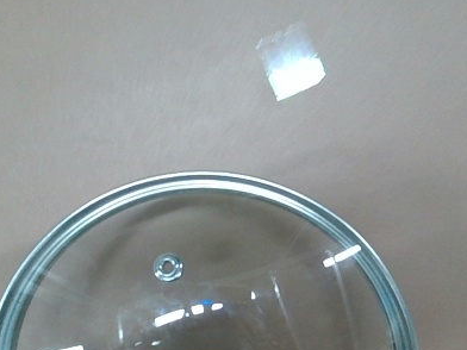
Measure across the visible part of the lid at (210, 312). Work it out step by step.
True size ≈ 16.2 cm
Endpoints: (2, 301), (411, 324)
Apparent size = √((411 - 2)² + (324 - 301)²) = 410 px
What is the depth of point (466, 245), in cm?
24.6
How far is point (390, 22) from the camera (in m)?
0.233
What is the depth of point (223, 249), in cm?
23.3
